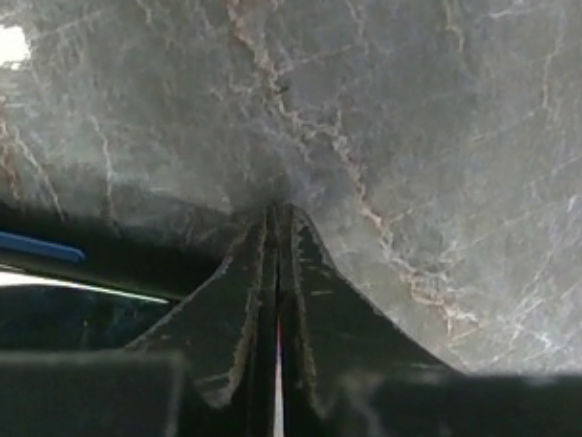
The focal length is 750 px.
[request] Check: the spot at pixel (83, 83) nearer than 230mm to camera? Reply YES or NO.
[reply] YES
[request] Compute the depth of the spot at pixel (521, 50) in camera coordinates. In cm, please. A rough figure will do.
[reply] 14cm
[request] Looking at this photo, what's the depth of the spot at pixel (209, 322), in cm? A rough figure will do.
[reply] 9cm
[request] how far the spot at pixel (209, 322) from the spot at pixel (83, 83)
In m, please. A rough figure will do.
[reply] 0.06m
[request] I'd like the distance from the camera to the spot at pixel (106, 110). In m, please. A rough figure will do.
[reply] 0.13m
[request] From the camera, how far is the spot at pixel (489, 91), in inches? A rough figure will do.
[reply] 6in
